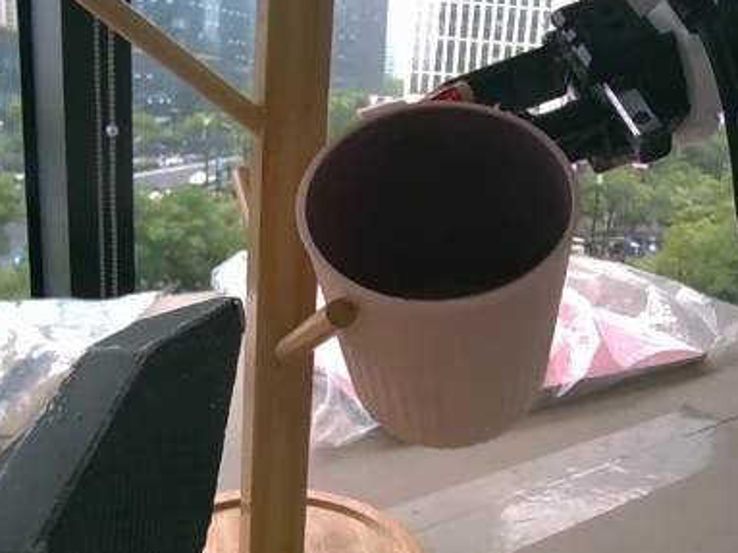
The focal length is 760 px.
Distance of pixel (382, 334) from the lens, in cm? Answer in JSON. -> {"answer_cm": 21.1}
how far away is pixel (332, 315) from the camera in this shot
Use cm. Answer in JSON. -> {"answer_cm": 21.0}
whats closer to the camera pixel (72, 465) or pixel (345, 180)
Answer in JSON. -> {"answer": "pixel (72, 465)"}
